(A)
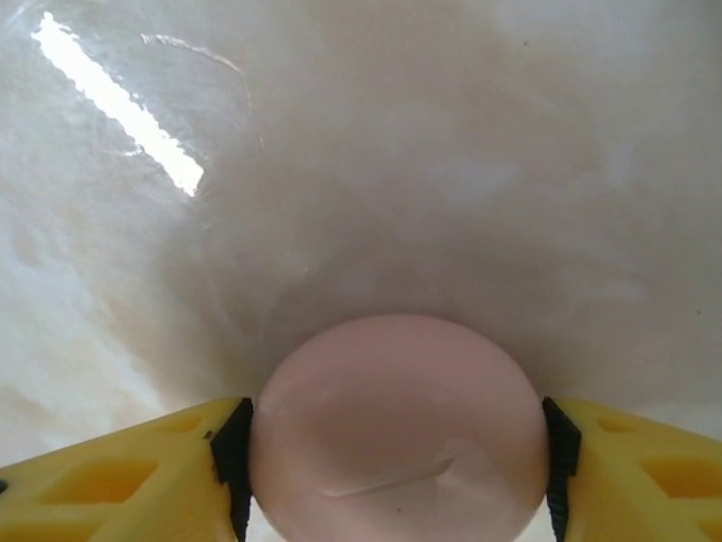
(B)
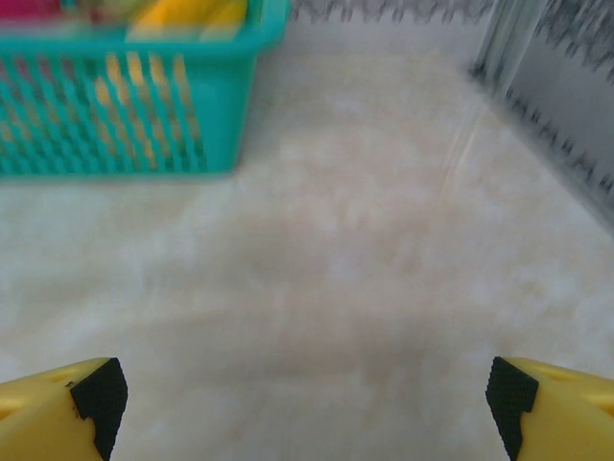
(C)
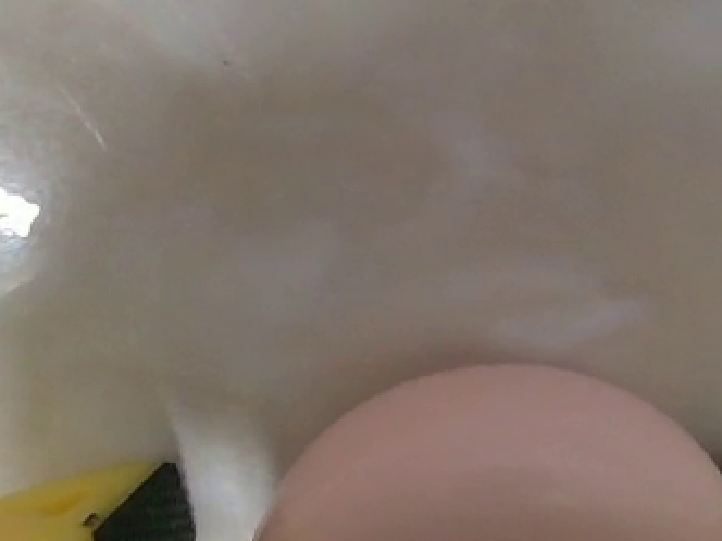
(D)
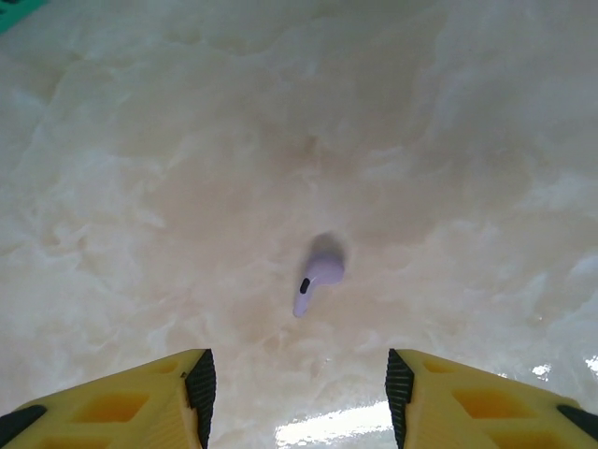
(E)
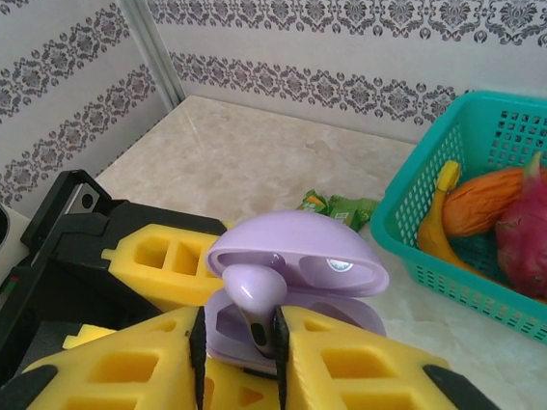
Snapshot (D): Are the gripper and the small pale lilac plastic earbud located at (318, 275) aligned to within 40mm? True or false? True.
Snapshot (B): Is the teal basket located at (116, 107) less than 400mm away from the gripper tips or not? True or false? True.
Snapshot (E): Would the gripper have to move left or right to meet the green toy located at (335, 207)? Right.
